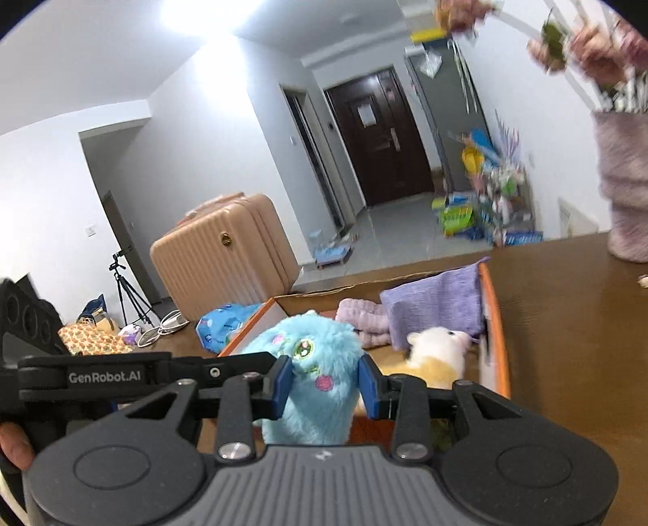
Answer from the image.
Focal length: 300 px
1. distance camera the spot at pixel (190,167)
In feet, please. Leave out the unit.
9.4
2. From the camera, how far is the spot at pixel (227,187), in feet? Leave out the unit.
9.3
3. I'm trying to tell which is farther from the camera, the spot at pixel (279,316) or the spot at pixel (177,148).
spot at pixel (177,148)
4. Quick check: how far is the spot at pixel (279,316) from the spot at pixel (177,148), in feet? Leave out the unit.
10.6
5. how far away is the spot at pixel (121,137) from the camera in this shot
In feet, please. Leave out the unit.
9.6
